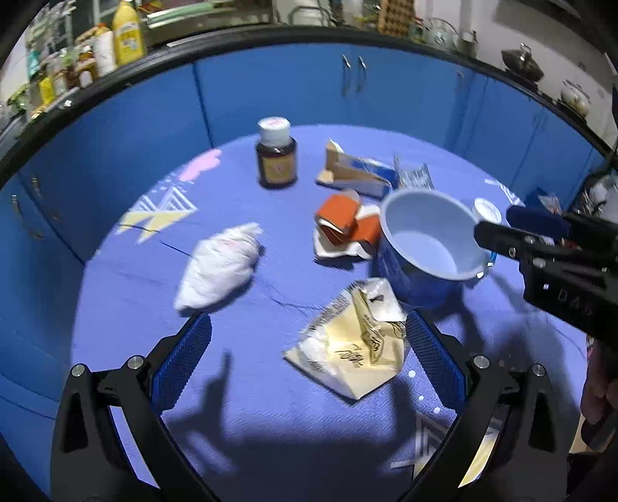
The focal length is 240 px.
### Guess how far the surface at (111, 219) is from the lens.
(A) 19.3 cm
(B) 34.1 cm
(B) 34.1 cm

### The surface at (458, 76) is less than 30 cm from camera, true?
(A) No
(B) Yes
(A) No

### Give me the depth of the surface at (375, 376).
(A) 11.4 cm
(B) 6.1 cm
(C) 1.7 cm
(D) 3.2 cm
(A) 11.4 cm

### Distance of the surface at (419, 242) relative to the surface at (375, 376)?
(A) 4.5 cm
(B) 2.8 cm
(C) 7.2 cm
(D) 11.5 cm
(D) 11.5 cm

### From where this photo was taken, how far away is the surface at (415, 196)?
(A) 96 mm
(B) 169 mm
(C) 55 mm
(B) 169 mm

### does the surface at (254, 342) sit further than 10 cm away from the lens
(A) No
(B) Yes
(B) Yes

